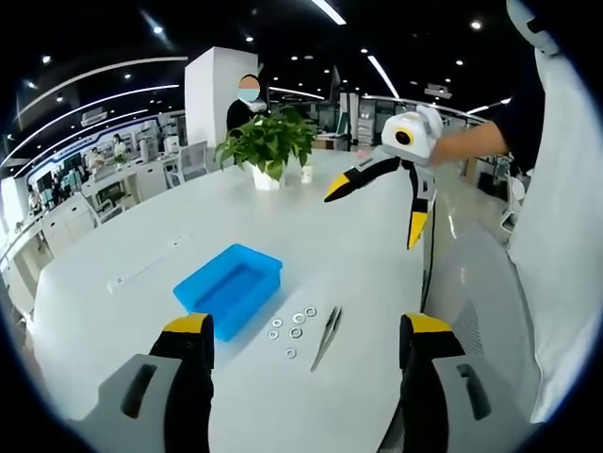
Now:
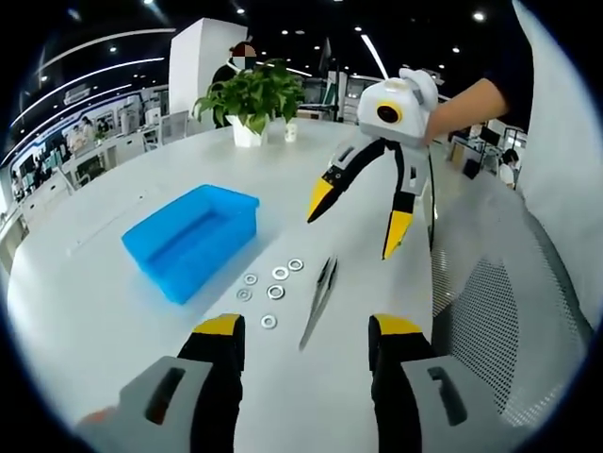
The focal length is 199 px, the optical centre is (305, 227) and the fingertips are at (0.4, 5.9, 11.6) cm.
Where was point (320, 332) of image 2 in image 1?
[327, 360]
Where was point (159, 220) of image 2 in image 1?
[202, 276]
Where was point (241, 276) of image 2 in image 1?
[270, 321]
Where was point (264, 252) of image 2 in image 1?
[286, 302]
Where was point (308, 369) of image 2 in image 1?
[318, 388]
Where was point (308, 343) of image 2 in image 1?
[317, 368]
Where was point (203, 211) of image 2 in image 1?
[235, 265]
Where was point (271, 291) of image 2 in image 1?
[292, 331]
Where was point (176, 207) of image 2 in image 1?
[214, 264]
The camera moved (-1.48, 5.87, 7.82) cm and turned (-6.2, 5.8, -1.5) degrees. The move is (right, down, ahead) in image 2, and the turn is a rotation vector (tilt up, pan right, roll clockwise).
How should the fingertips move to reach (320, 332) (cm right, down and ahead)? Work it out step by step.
Same point in image 1: (327, 360)
Lens distortion: too large to triangulate
Estimated depth ~ 16.8 cm
Right of the camera ~ 1.4 cm
Down from the camera ~ 9.9 cm
From the fingertips = (right, down, depth) - fingertips = (1.4, 9.9, 16.8) - (0.4, 5.9, 11.6) = (1.0, 4.0, 5.2) cm
Would the fingertips close on that exact spot? no
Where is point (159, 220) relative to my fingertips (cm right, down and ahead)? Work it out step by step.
Same point in image 1: (202, 276)
Lens distortion: too large to triangulate
Estimated depth ~ 22.6 cm
Right of the camera ~ -20.5 cm
Down from the camera ~ -0.9 cm
From the fingertips = (right, down, depth) - fingertips = (-20.5, -0.9, 22.6) - (0.4, 5.9, 11.6) = (-20.9, -6.8, 11.0) cm
Would the fingertips close on that exact spot? no
